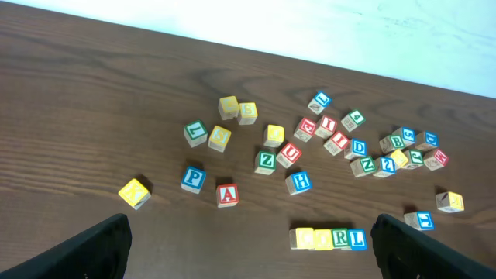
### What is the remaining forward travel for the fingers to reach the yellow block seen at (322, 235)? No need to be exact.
The axial distance from the jaws to the yellow block seen at (322, 235) is 22cm.

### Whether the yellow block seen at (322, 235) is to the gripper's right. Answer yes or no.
Yes

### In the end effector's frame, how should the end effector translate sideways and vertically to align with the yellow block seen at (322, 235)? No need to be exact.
To line the gripper up with the yellow block seen at (322, 235) in its own frame, it should move 11cm to the right and 24cm down.

